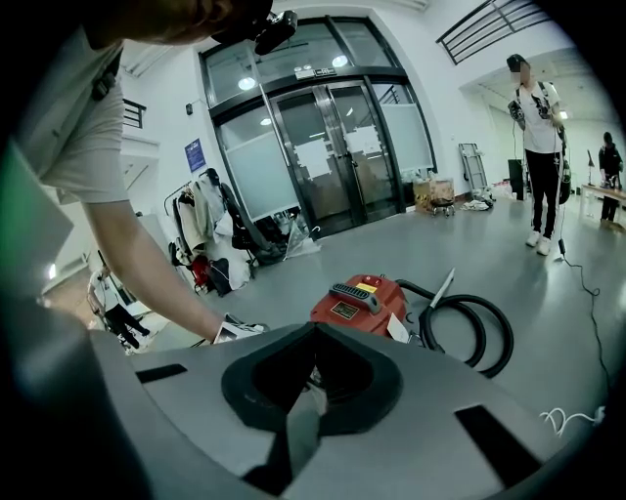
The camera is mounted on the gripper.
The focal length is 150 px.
A straight line from the spot at pixel (x=295, y=237) to the clothes rack at (x=211, y=229) would be 1.10 metres long.
A straight line from the spot at pixel (x=293, y=243) to the spot at pixel (x=245, y=316) would be 1.18 metres long.
A straight line from the spot at pixel (x=225, y=272) to the spot at pixel (x=276, y=198) would be 1.33 metres long.
A straight line from the spot at pixel (x=306, y=286) to the spot at pixel (x=182, y=209) would be 1.82 metres long.
The estimated depth of the clothes rack at (x=211, y=229) from the camera is 1.58 metres.
The additional distance from the camera to the spot at pixel (x=293, y=243), beyond the spot at pixel (x=245, y=316), is 0.93 metres.
From the viewpoint of this photo, the spot at pixel (x=295, y=237) is 2.06 metres away.
The spot at pixel (x=225, y=272) appears at a camera distance of 1.64 metres.
